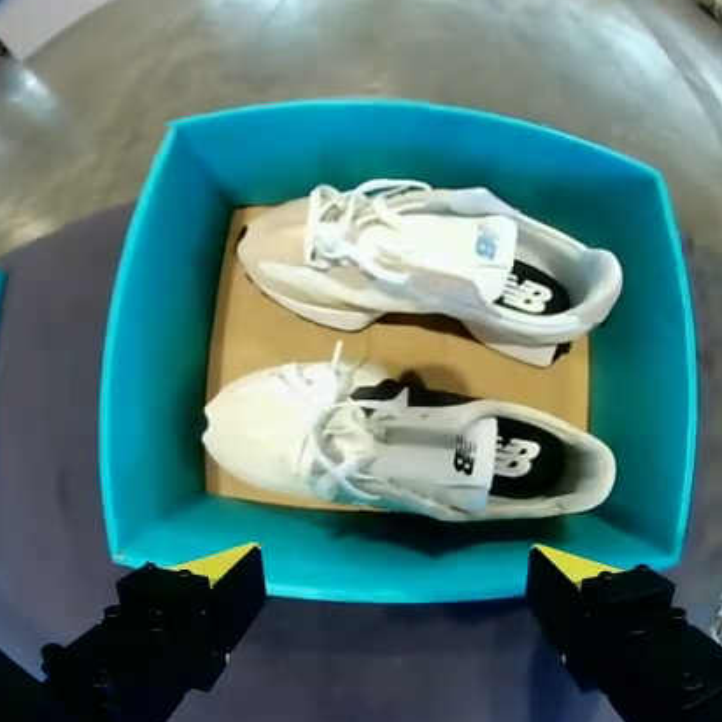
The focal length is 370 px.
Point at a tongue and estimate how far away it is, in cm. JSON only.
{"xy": [449, 468], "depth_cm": 19.7}
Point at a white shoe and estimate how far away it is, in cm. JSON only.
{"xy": [367, 253], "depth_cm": 21.2}
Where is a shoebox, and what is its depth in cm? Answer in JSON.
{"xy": [223, 162], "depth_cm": 22.0}
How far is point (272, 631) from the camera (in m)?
0.304
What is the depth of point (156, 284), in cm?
19.8
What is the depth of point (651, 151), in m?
0.333
